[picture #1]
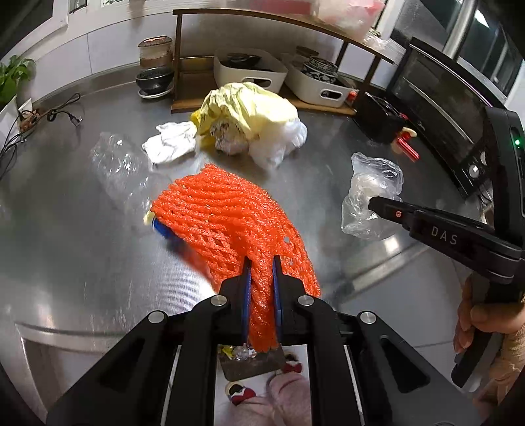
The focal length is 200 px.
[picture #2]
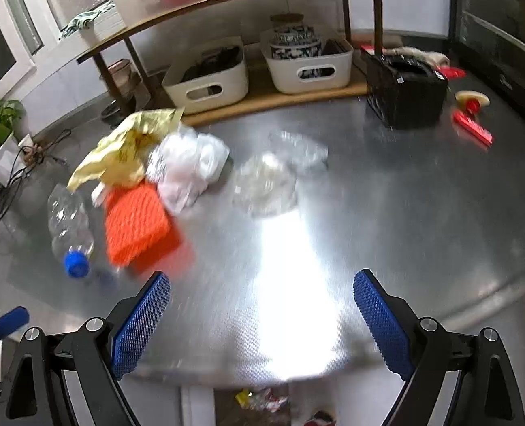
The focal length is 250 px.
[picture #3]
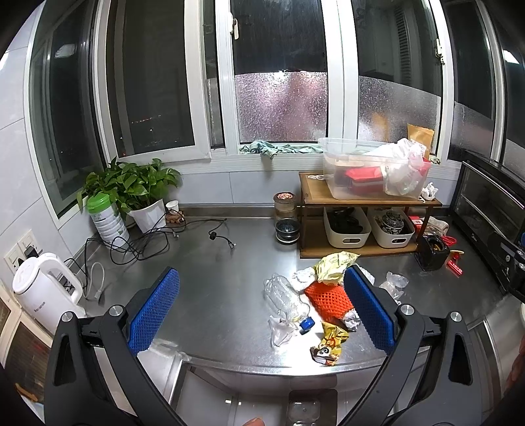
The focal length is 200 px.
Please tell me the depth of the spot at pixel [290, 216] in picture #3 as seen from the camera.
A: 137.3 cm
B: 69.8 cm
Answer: B: 69.8 cm
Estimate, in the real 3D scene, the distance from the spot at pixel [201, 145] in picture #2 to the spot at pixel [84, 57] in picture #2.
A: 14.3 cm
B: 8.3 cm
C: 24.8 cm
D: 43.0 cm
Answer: C: 24.8 cm
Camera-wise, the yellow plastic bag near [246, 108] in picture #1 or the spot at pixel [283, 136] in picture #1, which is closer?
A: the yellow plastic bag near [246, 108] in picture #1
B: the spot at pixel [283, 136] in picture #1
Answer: A: the yellow plastic bag near [246, 108] in picture #1
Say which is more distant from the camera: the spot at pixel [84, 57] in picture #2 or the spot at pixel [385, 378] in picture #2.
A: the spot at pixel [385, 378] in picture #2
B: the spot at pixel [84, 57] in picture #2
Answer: A: the spot at pixel [385, 378] in picture #2
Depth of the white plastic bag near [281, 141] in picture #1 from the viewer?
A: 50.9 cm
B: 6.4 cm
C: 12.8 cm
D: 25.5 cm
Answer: D: 25.5 cm
